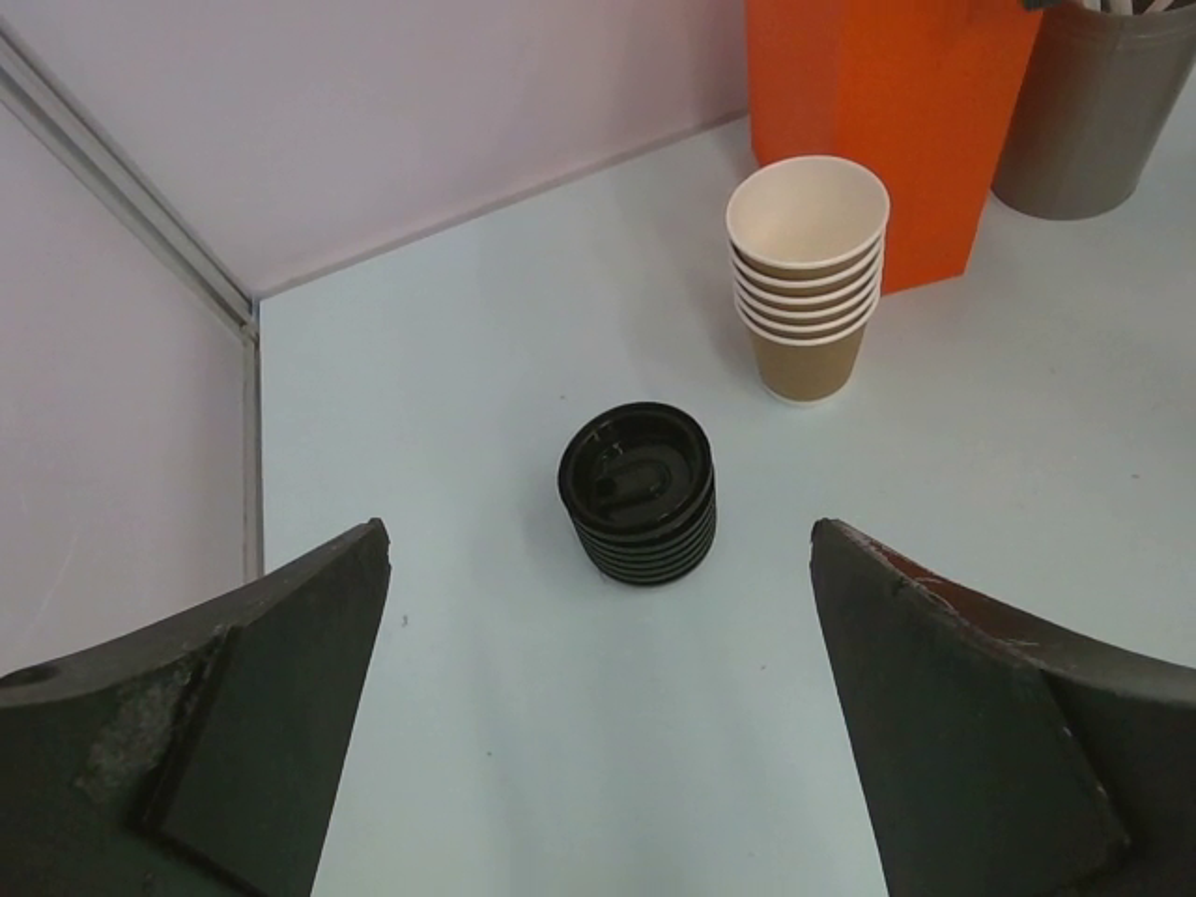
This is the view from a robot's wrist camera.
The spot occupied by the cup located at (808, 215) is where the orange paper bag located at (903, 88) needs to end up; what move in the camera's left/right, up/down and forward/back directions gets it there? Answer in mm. Left by 44 mm, down by 60 mm, forward by 37 mm
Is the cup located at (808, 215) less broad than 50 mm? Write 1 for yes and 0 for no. 0
